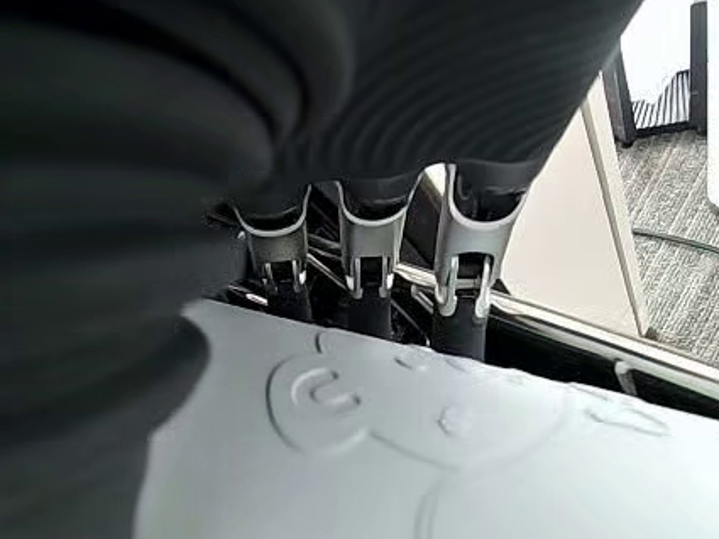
viewer distance to pixel (305, 90) (centimeters) = 6.8
farther of pixel (386, 291) and pixel (330, 364) = pixel (386, 291)
pixel (244, 396) to pixel (236, 53) depth separation (centimeters) = 2.6
pixel (606, 443) range from camera (centimeters) = 7.7
distance camera to pixel (246, 531) (centimeters) = 6.4
pixel (606, 443) ↔ pixel (305, 90) distance (centimeters) = 6.3
